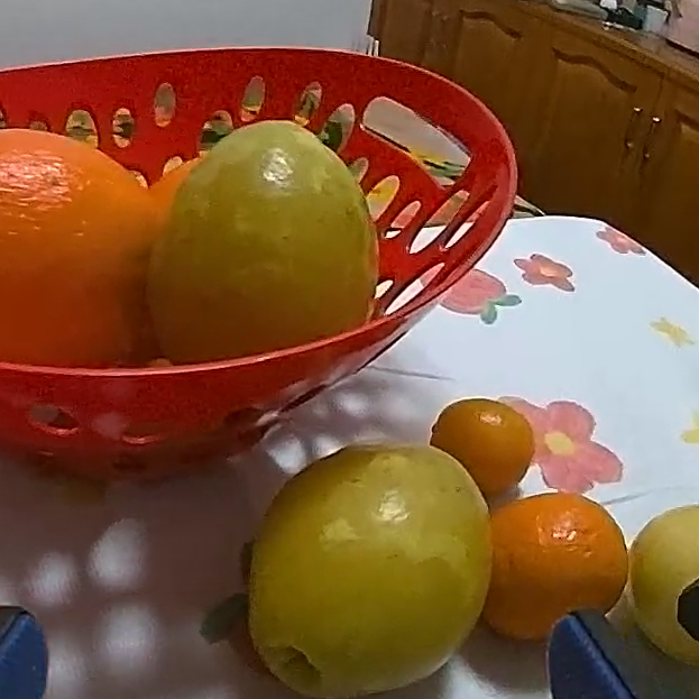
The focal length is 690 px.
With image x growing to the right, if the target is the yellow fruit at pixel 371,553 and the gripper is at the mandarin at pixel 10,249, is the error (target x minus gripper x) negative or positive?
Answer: positive
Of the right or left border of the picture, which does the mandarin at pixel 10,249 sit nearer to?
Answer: left
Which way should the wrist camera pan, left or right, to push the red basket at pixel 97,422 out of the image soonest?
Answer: right
